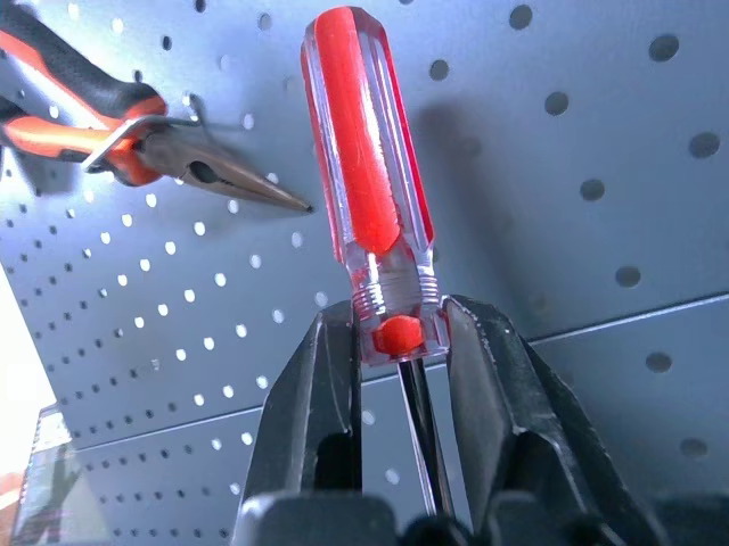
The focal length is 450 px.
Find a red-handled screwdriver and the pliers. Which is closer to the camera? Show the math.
Red-handled screwdriver: pixel (381, 224), depth ≈ 9.6 cm
Pliers: pixel (155, 150), depth ≈ 15.6 cm
Comparison: 9.6 < 15.6
Closer to the camera: red-handled screwdriver
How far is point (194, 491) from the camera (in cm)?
23.0
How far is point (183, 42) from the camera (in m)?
0.175
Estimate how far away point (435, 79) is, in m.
0.134
